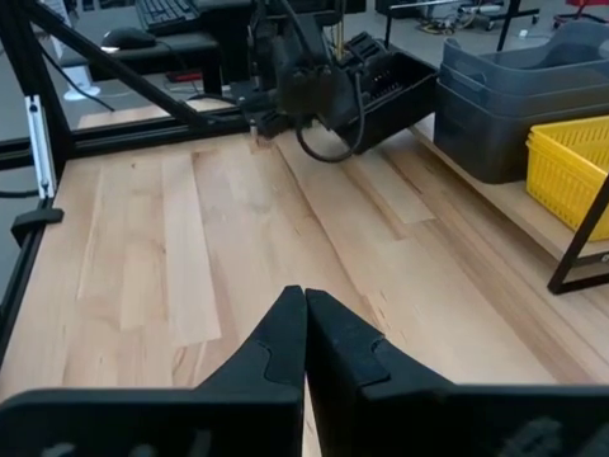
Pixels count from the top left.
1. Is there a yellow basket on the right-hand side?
Yes, a yellow basket is on the right.
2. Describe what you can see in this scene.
A mostly empty wooden tabletop stretches away from a pair of black gripper fingers at the bottom of the view. On the right, stacked dark grey bins and a yellow basket sit on a wooden board with a black metal frame. Black robotic equipment with cables is at the far side of the table, and a keyboard and mouse are visible in the background.
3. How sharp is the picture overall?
Slightly soft
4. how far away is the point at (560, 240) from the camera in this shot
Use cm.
40.3 cm
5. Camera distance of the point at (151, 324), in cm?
37.6 cm
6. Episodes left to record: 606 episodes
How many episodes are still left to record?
606 episodes
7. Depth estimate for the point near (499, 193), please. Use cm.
46.8 cm
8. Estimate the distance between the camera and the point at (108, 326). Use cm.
37.2 cm
